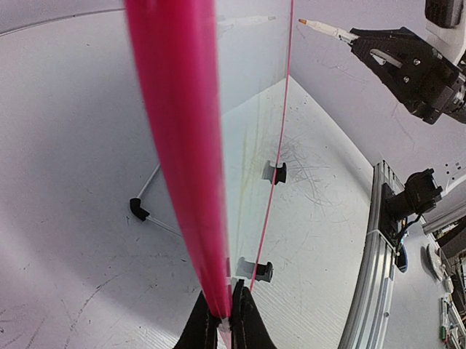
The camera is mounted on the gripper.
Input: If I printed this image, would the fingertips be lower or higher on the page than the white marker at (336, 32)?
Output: lower
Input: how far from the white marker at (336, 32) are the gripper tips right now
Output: 21.7 centimeters
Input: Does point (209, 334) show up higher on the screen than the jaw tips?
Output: no
